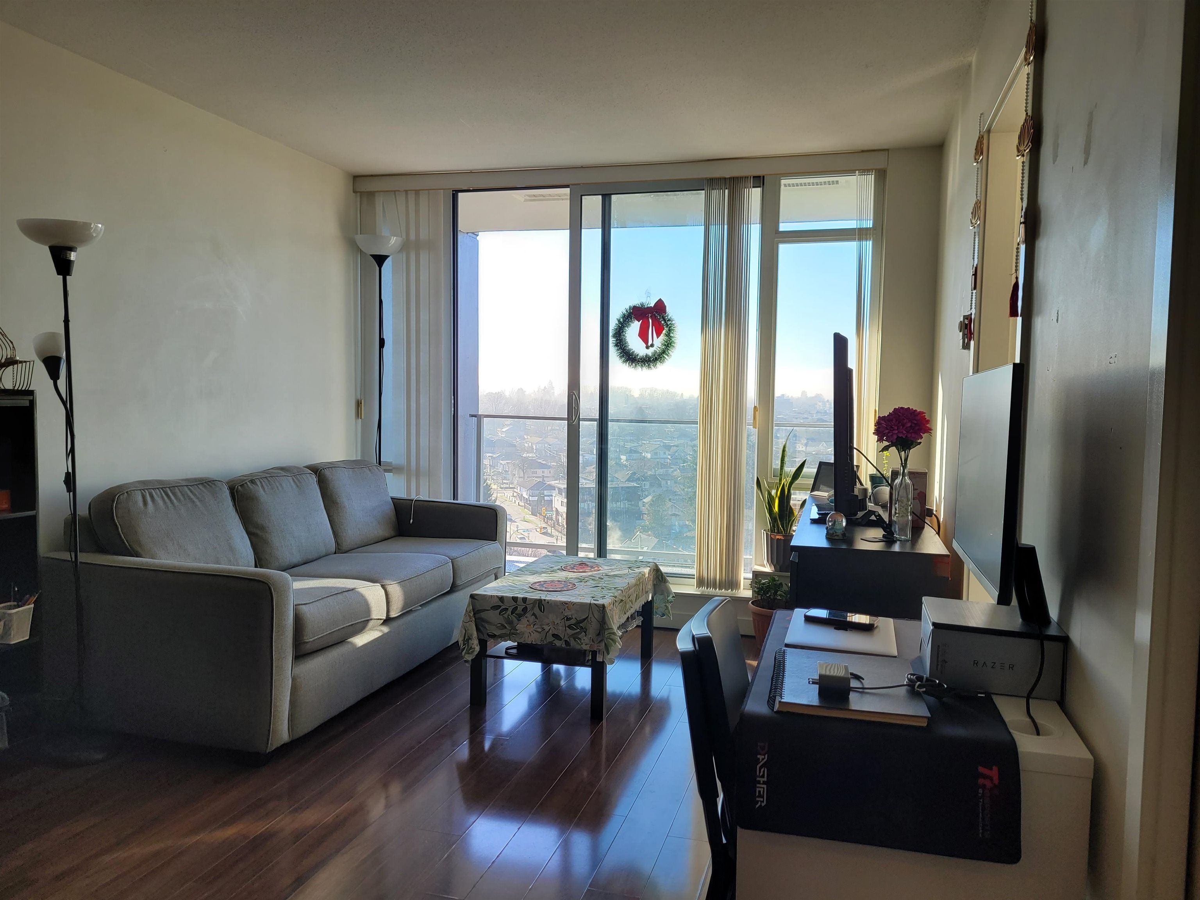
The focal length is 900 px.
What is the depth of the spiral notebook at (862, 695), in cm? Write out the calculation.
Endpoints: (771, 682), (923, 698)
Real span ~ 26.8 cm
Span in the image = sqrt((923 - 771)**2 + (698 - 682)**2) = 153 px
Depth = focal length * real span / span in the image = 900 * 26.8 / 153 = 157.6 cm
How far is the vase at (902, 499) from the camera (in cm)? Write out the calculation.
Endpoints: (903, 466), (900, 540)
Real span ~ 26.3 cm
Span in the image = sqrt((903 - 900)**2 + (540 - 466)**2) = 74 px
Depth = focal length * real span / span in the image = 900 * 26.3 / 74 = 319.9 cm
